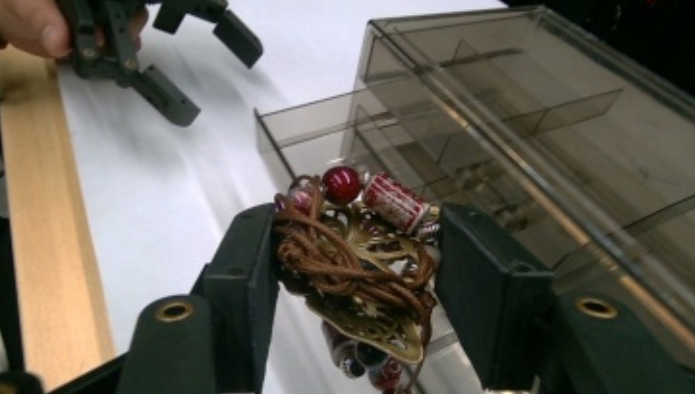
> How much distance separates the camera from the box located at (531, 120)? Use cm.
Approx. 22.5 cm.
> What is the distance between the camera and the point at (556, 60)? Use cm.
Approx. 28.2 cm.
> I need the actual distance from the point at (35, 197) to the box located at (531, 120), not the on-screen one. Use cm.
Approx. 30.7 cm.
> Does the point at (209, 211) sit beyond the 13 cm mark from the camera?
Yes.
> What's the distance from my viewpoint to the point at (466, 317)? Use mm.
Approx. 82 mm.
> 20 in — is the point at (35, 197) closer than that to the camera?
Yes.
